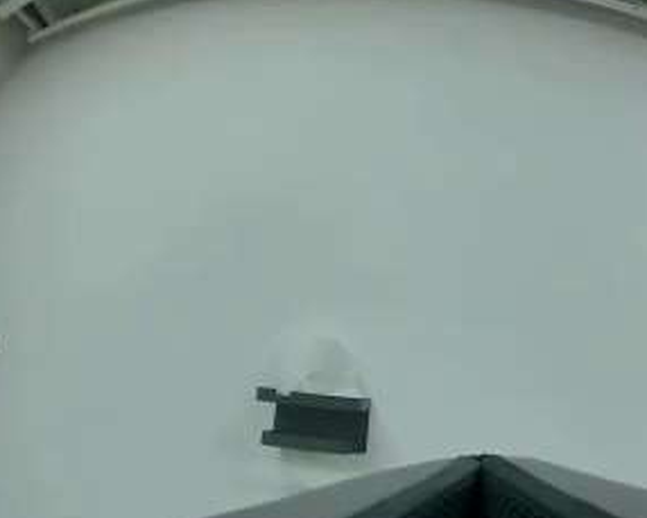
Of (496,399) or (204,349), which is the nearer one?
(496,399)

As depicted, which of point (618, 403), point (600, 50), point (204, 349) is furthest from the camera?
point (600, 50)

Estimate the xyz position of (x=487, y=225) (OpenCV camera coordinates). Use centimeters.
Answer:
(33.1, -7.8, 65.3)

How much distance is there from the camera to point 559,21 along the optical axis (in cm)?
92.8

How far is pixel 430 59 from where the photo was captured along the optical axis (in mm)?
915

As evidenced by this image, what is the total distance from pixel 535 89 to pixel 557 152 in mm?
248

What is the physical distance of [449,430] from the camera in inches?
20.32

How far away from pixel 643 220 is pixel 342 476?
2.834 feet

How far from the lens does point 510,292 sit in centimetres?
58.2

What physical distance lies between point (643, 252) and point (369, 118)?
0.745 m

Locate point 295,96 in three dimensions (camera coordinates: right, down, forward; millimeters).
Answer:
(-97, -438, 947)

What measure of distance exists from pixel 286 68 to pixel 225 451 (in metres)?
0.984

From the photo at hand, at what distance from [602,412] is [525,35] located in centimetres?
118.5

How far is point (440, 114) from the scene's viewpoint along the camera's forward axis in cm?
81.2

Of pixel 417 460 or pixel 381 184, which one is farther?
pixel 381 184

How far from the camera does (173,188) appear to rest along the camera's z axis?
906 mm

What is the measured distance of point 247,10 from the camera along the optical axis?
1257 mm

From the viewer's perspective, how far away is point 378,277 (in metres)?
0.667

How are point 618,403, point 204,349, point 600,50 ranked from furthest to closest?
point 600,50 > point 204,349 > point 618,403

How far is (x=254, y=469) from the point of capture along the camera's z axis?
587 mm

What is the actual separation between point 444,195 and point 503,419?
0.479 m

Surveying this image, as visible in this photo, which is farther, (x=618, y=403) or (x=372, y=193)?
(x=372, y=193)

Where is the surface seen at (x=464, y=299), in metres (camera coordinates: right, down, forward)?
(0.260, 0.076, 0.602)
